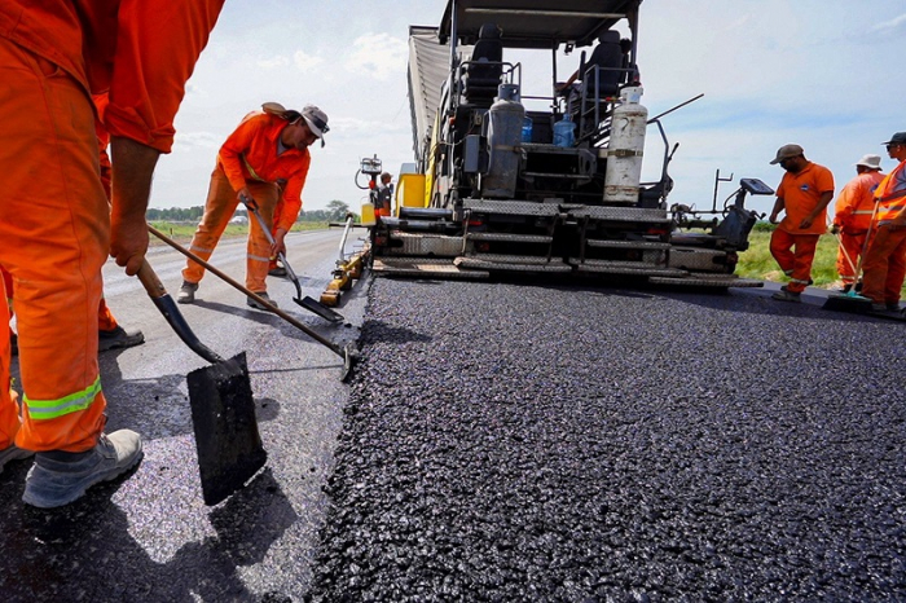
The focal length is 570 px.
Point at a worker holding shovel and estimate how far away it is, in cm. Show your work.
Position in the image: (258, 188)
Endpoints: (190, 302), (291, 110)
Apparent size = √((291 - 190)² + (302 - 110)²) = 217 px
Real size ≈ 165.3 cm
Depth = focal length · real size / apparent size = 570 · 165.3 / 217 = 434.2 cm
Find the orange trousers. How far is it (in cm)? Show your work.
Position in the image: (220, 220)
Endpoints: (246, 287), (249, 180)
Apparent size = √((249 - 246)² + (287 - 180)²) = 107 px
Real size ≈ 84.4 cm
Depth = focal length · real size / apparent size = 570 · 84.4 / 107 = 449.6 cm
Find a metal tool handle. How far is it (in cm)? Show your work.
Position in the image: (249, 294)
Endpoints: (148, 227), (344, 356)
Apparent size = √((344 - 148)² + (356 - 227)²) = 235 px
Real size ≈ 121.8 cm
Depth = focal length · real size / apparent size = 570 · 121.8 / 235 = 295.4 cm
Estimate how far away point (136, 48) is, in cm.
183.7
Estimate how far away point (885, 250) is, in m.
5.467
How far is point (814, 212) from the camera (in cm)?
571.9
